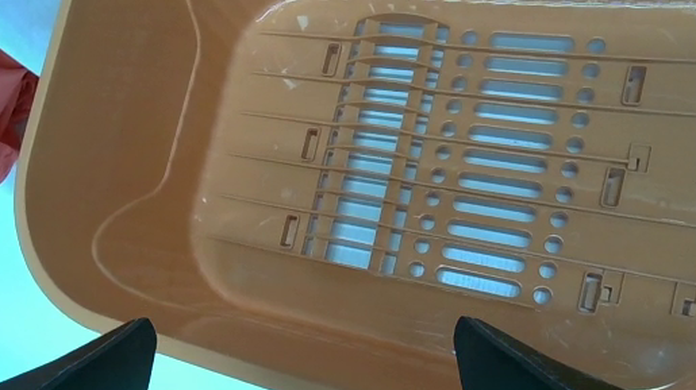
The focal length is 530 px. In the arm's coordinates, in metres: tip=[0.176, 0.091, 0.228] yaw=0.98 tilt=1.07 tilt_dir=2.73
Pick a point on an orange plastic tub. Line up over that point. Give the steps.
Orange plastic tub: at (310, 153)
Going straight down, the gripper lands at: (404, 344)
Gap right in the picture: about -0.063 m
Gap up in the picture: about 0.136 m
Picture right, in the arm's axes = (cos(yaw), sin(yaw)) = (cos(0.98), sin(0.98)) = (0.557, 0.830)
Picture up, in the arm's axes = (-sin(yaw), cos(yaw)) = (-0.830, 0.557)
Move = gap right * picture right + gap up * picture up = -0.063 * (0.557, 0.830) + 0.136 * (-0.830, 0.557) = (-0.148, 0.023) m
Goal = tip + move = (0.176, 0.091) + (-0.148, 0.023) = (0.028, 0.114) m
Length of the move = sqrt((-0.148)^2 + 0.023^2) = 0.150 m
Lined up before the move (within 0.02 m)? 0.150 >= 0.02, so no
